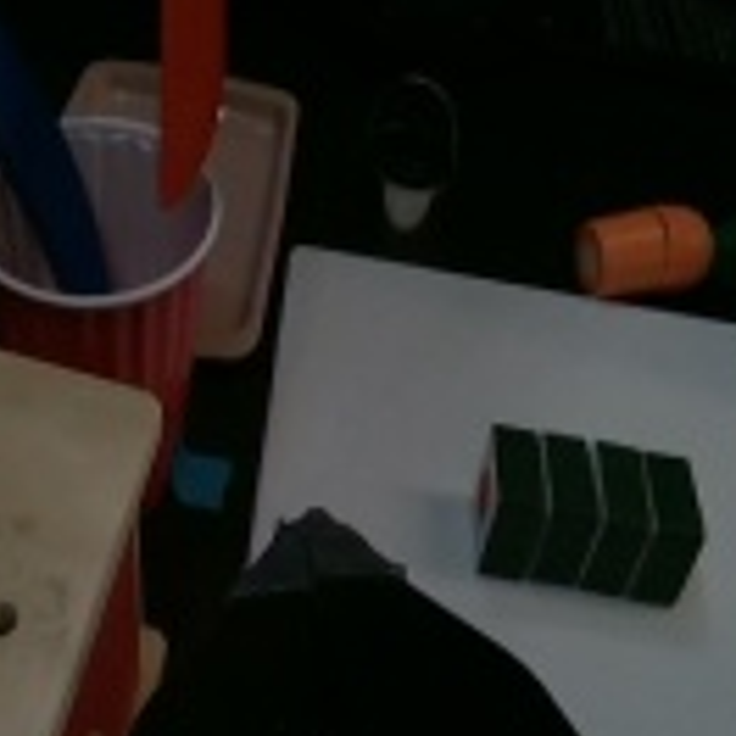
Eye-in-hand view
What's the distance from my viewpoint to the surface at column 186, row 694?
Answer: Roughly 9.1 centimeters.
Distance of the surface at column 515, row 577 from the lens?
Answer: Roughly 36.4 centimeters.
Let me know the depth of the surface at column 616, row 688.
Answer: I'd say 34.0 centimeters.
Estimate depth: the surface at column 420, row 292.
Answer: 46.8 centimeters.
What depth does the camera see the surface at column 287, row 616 at?
Answer: Its depth is about 10.8 centimeters.
